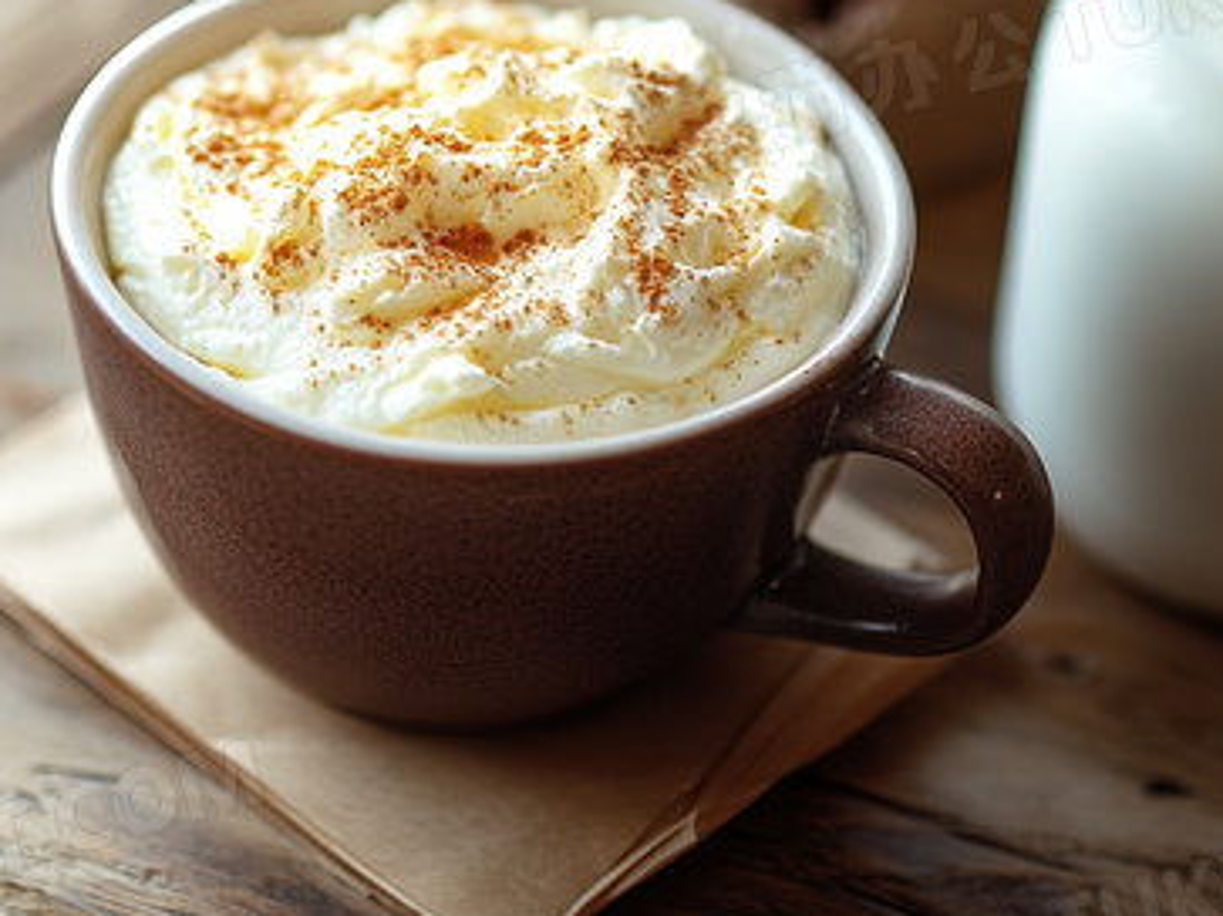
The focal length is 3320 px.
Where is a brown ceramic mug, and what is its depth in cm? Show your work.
Pixel: (550, 513)
Endpoints: (72, 318), (1042, 547)
Size in pixels = √((1042 − 72)² + (547 − 318)²) = 997 px
Actual size ≈ 12.6 cm
Distance from the camera = focal length × actual size ÷ size in pixels = 3320 × 12.6 ÷ 997 = 42.0 cm
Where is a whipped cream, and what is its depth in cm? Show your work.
Pixel: (483, 223)
Endpoints: (106, 210), (854, 237)
Size in pixels = √((854 − 106)² + (237 − 210)²) = 748 px
Actual size ≈ 9.6 cm
Distance from the camera = focal length × actual size ÷ size in pixels = 3320 × 9.6 ÷ 748 = 42.6 cm
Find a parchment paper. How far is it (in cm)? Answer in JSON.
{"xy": [375, 776], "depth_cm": 44.7}
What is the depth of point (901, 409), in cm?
42.0
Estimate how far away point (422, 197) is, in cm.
42.6
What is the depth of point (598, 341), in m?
0.409
